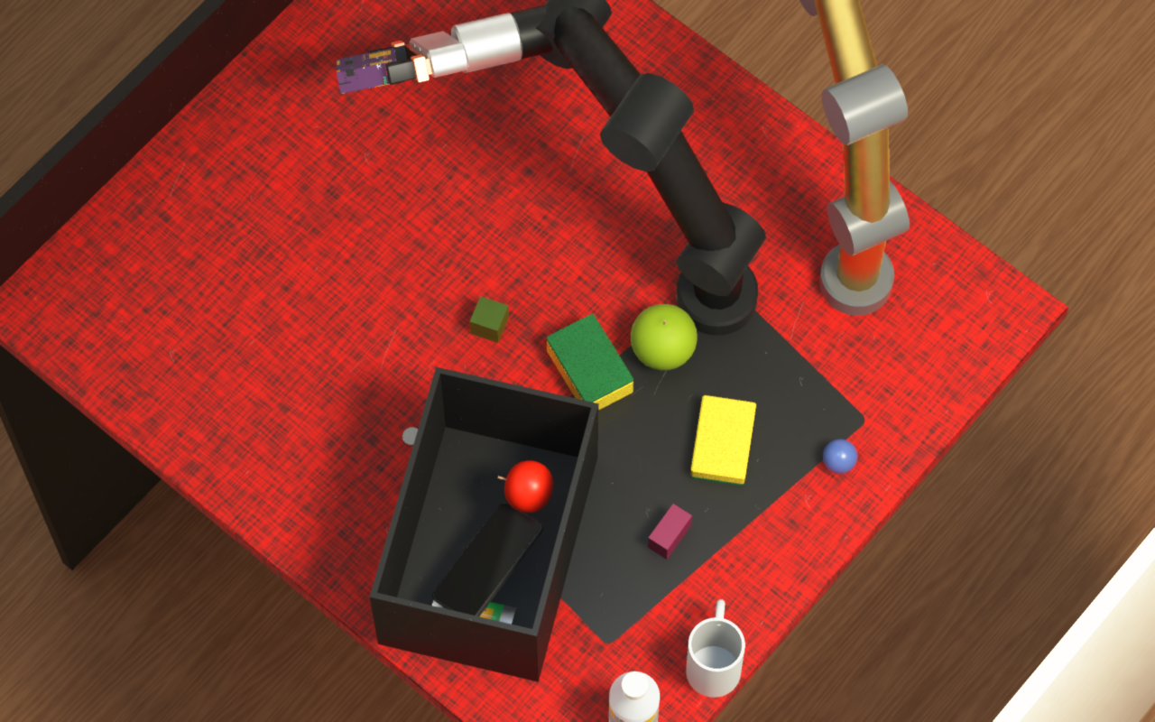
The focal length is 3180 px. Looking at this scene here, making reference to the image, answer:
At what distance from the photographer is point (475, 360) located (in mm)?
3991

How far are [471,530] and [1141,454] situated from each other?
4.742ft

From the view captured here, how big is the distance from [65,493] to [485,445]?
0.945m

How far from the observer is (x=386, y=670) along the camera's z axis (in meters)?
4.792

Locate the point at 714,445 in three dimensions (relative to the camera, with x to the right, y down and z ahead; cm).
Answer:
(16.8, 10.4, 391.6)

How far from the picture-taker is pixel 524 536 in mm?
3810

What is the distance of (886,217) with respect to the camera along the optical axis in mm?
3829

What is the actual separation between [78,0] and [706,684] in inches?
79.97

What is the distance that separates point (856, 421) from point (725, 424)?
0.168 metres

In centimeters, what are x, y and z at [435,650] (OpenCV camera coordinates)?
(-17.0, 34.6, 380.6)

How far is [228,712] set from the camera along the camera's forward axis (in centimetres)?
476.5

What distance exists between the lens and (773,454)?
3.940 metres

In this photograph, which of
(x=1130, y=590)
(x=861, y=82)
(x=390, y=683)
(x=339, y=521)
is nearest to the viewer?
(x=1130, y=590)

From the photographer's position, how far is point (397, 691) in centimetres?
477.8

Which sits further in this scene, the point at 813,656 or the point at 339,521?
the point at 813,656

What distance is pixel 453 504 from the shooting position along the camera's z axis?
390.9 centimetres

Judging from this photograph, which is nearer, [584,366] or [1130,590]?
[1130,590]
